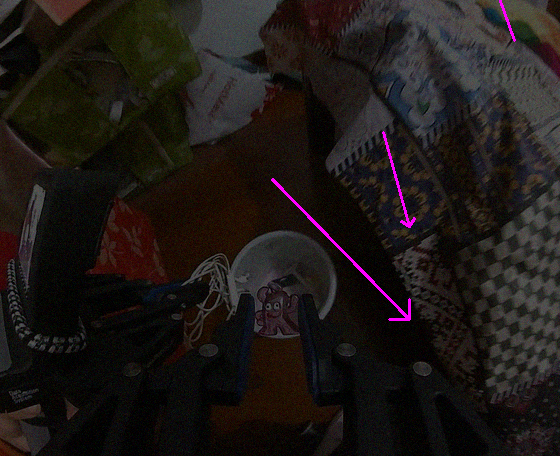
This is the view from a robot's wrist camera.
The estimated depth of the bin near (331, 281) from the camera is 39.8 centimetres.
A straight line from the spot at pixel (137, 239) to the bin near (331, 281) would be 48.2 centimetres long.
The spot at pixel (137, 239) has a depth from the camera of 56.5 centimetres.
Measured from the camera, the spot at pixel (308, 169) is 70.3 centimetres away.
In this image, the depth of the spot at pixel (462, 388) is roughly 20.5 centimetres.
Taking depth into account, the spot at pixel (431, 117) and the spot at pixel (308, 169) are 50.7 centimetres apart.
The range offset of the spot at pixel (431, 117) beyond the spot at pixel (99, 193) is 13.2 centimetres.
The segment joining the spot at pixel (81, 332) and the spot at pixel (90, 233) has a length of 4.4 centimetres.
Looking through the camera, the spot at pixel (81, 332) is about 7.3 centimetres away.
